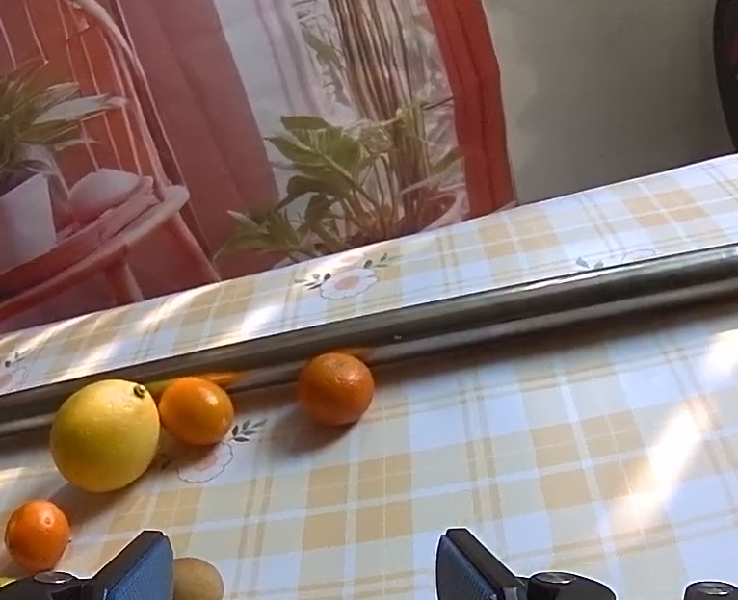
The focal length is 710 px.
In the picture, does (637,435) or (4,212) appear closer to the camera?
(637,435)

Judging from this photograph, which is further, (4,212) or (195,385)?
(4,212)

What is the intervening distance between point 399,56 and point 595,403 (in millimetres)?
701

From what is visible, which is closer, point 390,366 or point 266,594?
point 266,594

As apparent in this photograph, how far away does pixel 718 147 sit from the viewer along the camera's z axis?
1.37 meters

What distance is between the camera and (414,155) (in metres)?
0.98

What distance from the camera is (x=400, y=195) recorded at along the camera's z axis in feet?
3.24

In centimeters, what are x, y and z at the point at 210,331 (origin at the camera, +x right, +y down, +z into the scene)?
(-10.4, 2.0, 46.8)

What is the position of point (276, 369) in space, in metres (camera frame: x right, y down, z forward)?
(-0.049, 0.037, 0.379)

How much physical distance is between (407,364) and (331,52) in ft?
1.97

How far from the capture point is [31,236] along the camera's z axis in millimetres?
728

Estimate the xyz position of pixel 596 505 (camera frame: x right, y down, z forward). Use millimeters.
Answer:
(94, 81, 275)

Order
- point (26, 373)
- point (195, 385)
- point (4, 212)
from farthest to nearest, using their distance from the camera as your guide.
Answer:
point (4, 212), point (26, 373), point (195, 385)

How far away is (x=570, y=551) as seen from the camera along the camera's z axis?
0.26 meters

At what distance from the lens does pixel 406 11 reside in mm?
896

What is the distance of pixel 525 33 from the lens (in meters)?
1.30

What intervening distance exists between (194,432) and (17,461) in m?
0.13

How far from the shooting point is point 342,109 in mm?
904

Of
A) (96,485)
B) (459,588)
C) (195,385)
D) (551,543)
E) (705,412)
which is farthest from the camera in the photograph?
(195,385)

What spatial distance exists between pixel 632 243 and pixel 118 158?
0.57m

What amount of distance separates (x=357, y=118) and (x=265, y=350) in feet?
1.97

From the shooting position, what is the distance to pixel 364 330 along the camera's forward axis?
0.37 m

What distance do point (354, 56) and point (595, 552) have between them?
2.478ft
